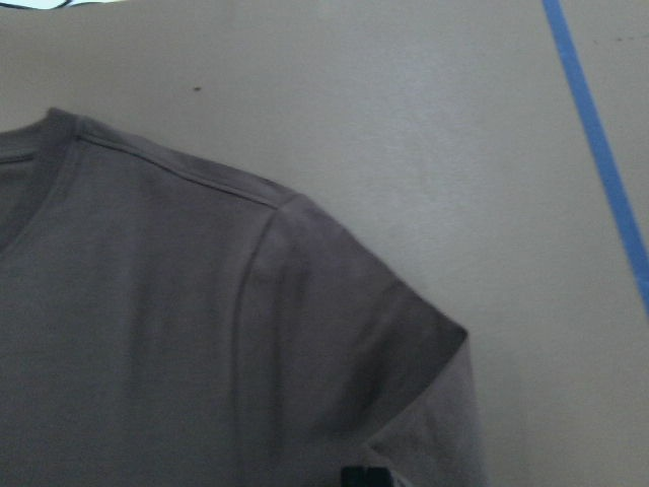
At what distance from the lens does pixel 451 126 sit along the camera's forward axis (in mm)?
260

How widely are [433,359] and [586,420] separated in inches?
2.73

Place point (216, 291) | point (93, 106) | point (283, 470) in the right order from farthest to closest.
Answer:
1. point (93, 106)
2. point (216, 291)
3. point (283, 470)

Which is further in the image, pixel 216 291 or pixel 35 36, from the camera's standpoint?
pixel 35 36

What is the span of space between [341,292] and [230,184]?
85 mm

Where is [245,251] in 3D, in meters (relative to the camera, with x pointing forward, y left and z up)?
(0.240, 0.041, -0.005)

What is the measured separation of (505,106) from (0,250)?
286mm

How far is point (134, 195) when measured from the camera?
10.10 inches

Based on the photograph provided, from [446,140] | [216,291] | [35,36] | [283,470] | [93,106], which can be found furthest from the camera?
[35,36]

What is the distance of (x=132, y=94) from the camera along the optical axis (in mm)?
282

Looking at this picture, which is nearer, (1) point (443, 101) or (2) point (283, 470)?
(2) point (283, 470)

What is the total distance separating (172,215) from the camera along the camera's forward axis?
25.0 centimetres

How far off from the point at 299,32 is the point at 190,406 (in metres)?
0.224

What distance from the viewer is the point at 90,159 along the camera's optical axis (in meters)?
0.267

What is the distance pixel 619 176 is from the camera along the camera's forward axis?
0.796 ft

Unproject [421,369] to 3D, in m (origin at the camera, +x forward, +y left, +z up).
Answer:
(0.210, -0.043, -0.057)

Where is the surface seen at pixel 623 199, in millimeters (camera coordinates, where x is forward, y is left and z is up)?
(238, -151, 22)

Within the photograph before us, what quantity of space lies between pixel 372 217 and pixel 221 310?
9.0cm

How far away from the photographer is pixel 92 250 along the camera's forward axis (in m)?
0.247

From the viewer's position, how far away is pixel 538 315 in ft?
0.722

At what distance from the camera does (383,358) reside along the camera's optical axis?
216 millimetres

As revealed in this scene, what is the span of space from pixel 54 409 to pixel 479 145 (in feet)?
0.820

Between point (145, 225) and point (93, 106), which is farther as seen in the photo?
point (93, 106)
